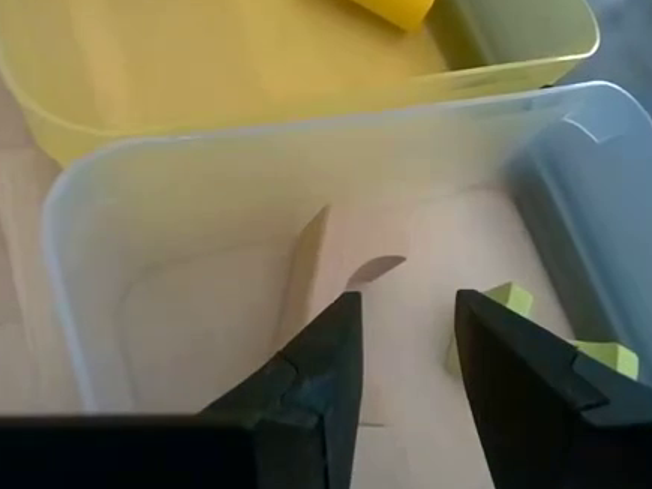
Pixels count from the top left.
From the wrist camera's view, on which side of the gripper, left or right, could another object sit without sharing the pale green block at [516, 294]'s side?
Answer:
Left.
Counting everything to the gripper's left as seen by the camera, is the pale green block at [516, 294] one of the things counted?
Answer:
No.
